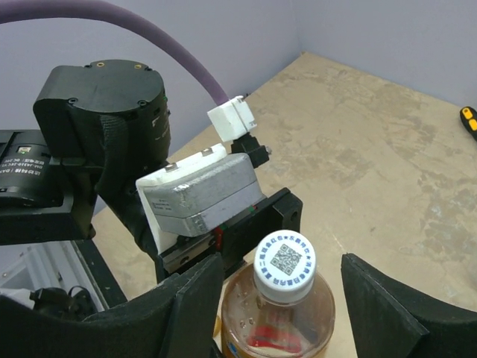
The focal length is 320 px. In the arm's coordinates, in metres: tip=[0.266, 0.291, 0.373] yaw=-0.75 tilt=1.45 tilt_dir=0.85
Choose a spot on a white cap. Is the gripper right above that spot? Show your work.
White cap: pixel (284, 253)
Where the gripper would land: (281, 262)
Error right in the image: about 0.002 m
Error up in the image: about 0.004 m
Image right, in the arm's axes = (cos(yaw), sin(yaw)) = (cos(-0.75), sin(-0.75)) = (0.732, -0.682)
Image up, in the arm's axes = (-sin(yaw), cos(yaw)) = (0.682, 0.732)
Move = error right * image right + error up * image up = 0.002 * (0.732, -0.682) + 0.004 * (0.682, 0.732) = (0.004, 0.002) m
Goal = tip + move = (0.266, 0.291) + (0.004, 0.002) = (0.270, 0.293) m
Length of the move = sqrt(0.004^2 + 0.002^2) = 0.004 m
Lined up (within 0.02 m)? 0.004 < 0.02, so yes
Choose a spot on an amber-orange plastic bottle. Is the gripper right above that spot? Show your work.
Amber-orange plastic bottle: pixel (277, 305)
Where the gripper would land: (281, 262)
Error right in the image: about -0.007 m
Error up in the image: about -0.012 m
Image right, in the arm's axes = (cos(yaw), sin(yaw)) = (cos(-0.75), sin(-0.75)) = (0.732, -0.682)
Image up, in the arm's axes = (-sin(yaw), cos(yaw)) = (0.682, 0.732)
Move = error right * image right + error up * image up = -0.007 * (0.732, -0.682) + (-0.012) * (0.682, 0.732) = (-0.013, -0.004) m
Goal = tip + move = (0.266, 0.291) + (-0.013, -0.004) = (0.253, 0.287) m
Length of the move = sqrt((-0.013)^2 + (-0.004)^2) = 0.014 m
Lined up (within 0.02 m)? 0.014 < 0.02, so yes
